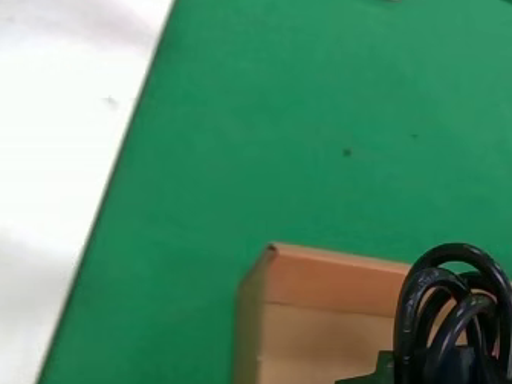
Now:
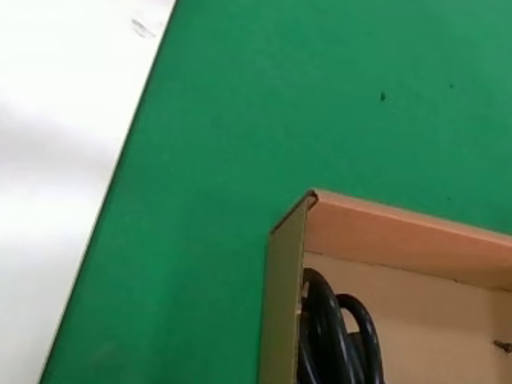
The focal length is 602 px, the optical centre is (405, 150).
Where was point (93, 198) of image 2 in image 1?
[69, 264]
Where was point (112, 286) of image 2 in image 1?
[86, 346]
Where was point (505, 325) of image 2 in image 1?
hidden
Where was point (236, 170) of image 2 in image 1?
[204, 230]
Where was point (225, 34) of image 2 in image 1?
[193, 104]
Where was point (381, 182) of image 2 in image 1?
[347, 232]
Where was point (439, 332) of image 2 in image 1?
hidden
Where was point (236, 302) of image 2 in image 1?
[206, 354]
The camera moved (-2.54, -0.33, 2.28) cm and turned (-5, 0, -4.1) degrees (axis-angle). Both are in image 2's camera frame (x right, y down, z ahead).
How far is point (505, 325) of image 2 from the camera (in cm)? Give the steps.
In image 1: hidden, so can't triangulate
Depth ≈ 35.0 cm
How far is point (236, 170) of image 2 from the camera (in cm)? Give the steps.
In image 1: (204, 230)
Lens distortion: small
With the camera's turn undone = (204, 230) rotated by (5, 0, 4.1) degrees = (202, 163)
Shift in x = 202 - 236 = -34 px
Pixels from centre = 202 - 405 = -203 px
Depth = (focal length · move right - pixels from centre · move ahead) / shift = (602 · (-2.54) - (-203) · 2.28) / (-34) = (-1529.08 - (-462.84)) / (-34) = -1066.24 / (-34) = 31.4 cm
